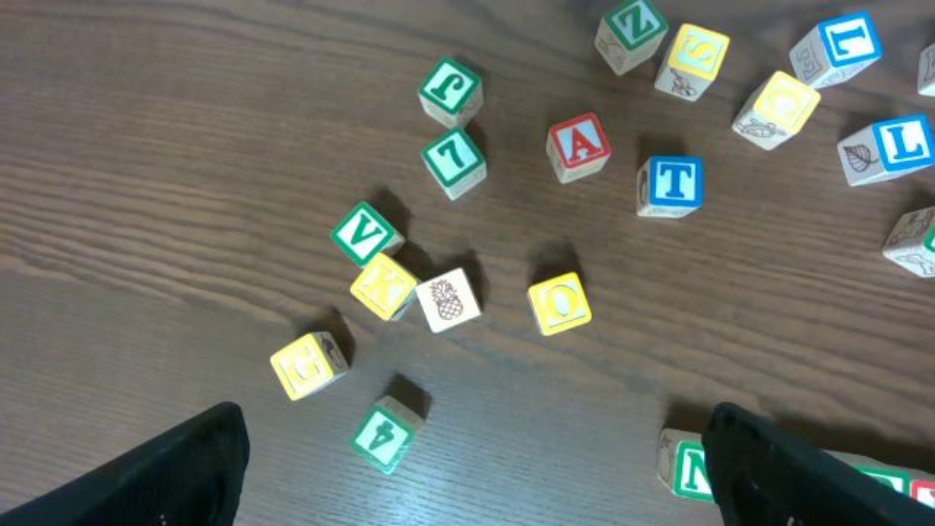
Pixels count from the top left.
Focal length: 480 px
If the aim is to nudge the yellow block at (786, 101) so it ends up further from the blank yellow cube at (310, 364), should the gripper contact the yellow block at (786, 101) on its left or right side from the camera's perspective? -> left
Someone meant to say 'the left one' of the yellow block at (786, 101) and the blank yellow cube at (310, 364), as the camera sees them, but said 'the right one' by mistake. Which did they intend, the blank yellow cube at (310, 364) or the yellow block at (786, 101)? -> the blank yellow cube
